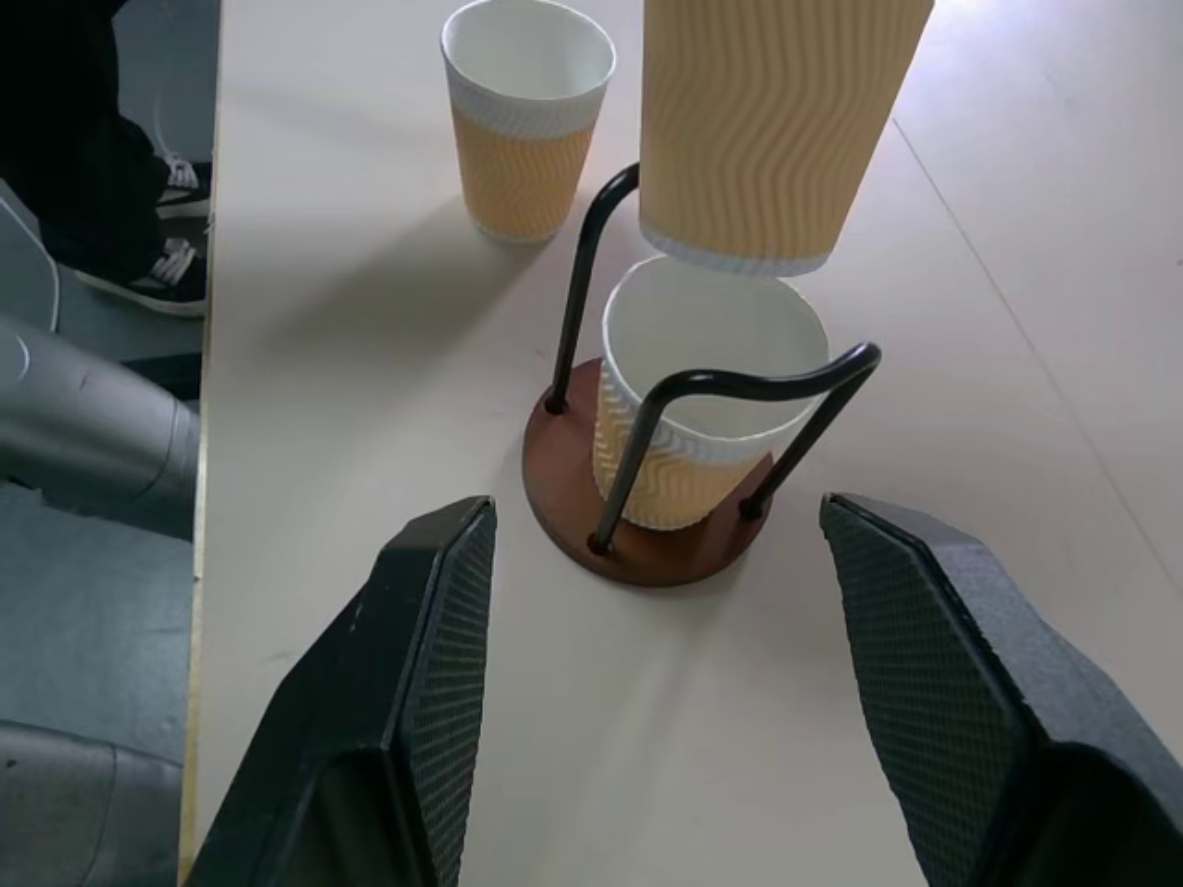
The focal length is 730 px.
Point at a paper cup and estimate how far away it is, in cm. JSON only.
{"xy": [531, 63], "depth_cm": 33.4}
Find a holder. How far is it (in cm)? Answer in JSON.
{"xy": [634, 555], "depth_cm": 28.3}
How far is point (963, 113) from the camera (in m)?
0.475
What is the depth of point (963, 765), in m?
0.067
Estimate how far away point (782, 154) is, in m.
0.166
